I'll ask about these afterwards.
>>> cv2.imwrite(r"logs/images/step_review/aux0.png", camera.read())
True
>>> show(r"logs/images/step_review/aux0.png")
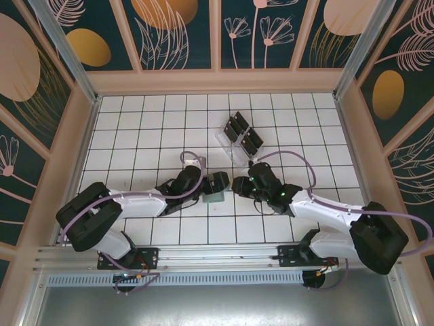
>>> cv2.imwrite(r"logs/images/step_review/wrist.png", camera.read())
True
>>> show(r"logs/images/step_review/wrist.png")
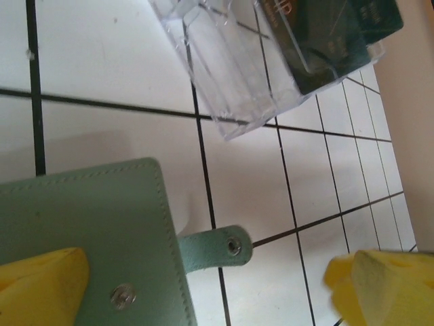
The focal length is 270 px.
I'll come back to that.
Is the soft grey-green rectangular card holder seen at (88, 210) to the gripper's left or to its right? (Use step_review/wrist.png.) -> It's left for the soft grey-green rectangular card holder seen at (88, 210).
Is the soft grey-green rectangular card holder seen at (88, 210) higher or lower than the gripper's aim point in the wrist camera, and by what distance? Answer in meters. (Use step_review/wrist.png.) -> A correction of 0.012 m up.
